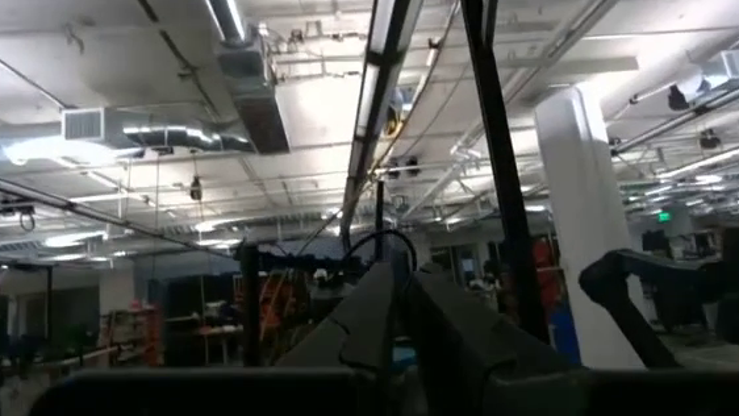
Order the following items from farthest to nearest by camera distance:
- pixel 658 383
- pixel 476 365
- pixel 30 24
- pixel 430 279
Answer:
pixel 30 24
pixel 430 279
pixel 476 365
pixel 658 383

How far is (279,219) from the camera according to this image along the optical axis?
16.311ft

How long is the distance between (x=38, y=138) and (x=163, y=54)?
115.4 cm

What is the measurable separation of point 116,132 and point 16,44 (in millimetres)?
722

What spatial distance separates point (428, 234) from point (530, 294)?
4.07 metres

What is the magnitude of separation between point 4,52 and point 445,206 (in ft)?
12.80

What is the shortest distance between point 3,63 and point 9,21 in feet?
1.37

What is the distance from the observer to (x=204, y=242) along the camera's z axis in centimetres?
475.6

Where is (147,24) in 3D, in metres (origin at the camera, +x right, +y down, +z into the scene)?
(-1.260, -1.043, 2.377)

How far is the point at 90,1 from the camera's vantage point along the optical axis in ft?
7.17

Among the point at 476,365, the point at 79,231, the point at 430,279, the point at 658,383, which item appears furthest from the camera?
the point at 79,231

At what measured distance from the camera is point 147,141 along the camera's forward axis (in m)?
3.07

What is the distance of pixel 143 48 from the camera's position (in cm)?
257.1

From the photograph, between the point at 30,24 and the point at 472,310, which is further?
the point at 30,24

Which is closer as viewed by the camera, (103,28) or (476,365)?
(476,365)

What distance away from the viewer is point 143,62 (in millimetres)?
2685

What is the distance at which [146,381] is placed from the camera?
0.113 feet

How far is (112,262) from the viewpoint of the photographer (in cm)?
443.2

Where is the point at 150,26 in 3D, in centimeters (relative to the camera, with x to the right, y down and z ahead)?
(-125.5, -103.6, 239.7)

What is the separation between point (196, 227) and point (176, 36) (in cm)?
272.5

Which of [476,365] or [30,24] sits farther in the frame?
[30,24]

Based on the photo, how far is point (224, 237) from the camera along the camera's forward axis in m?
4.85

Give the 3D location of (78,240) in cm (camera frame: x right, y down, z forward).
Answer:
(-302.4, 33.3, 433.3)
